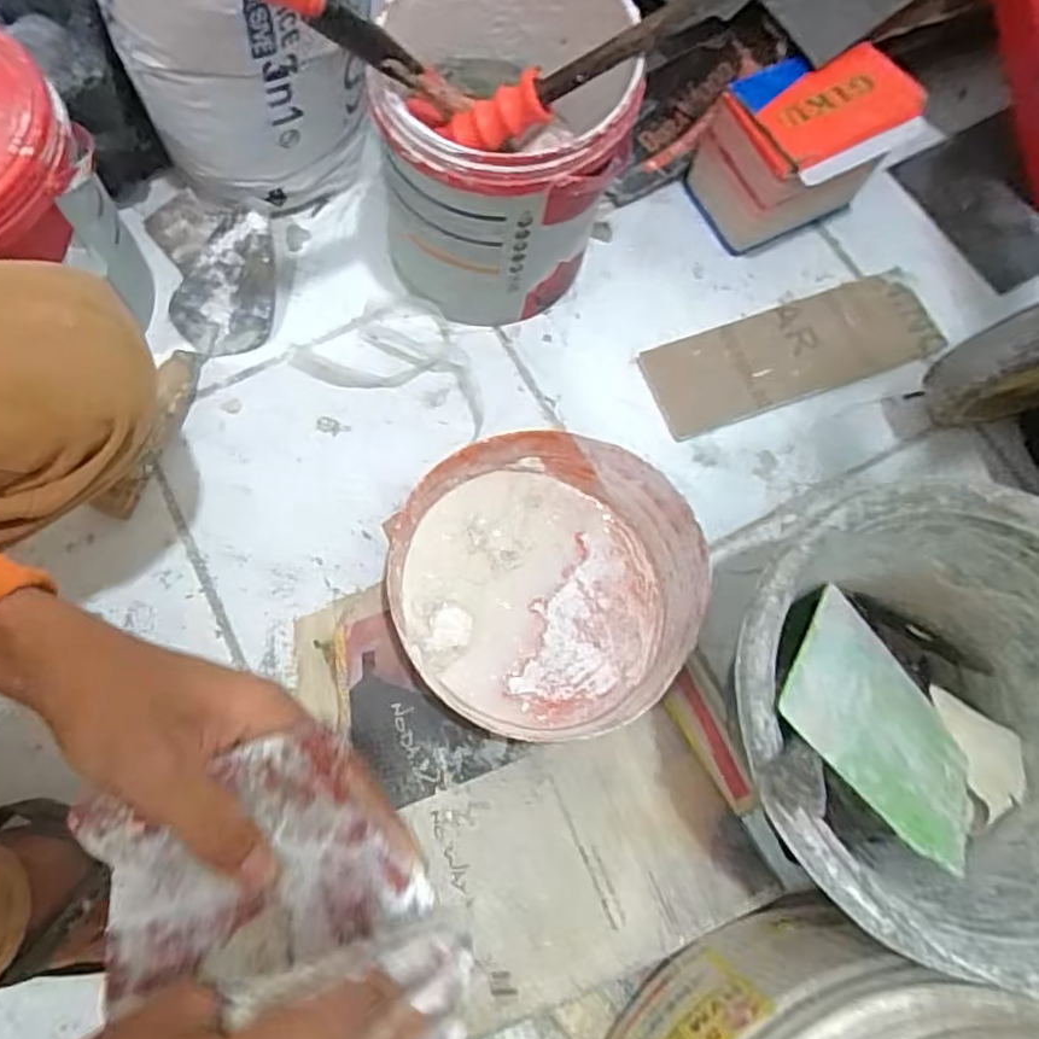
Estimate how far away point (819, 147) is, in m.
0.539
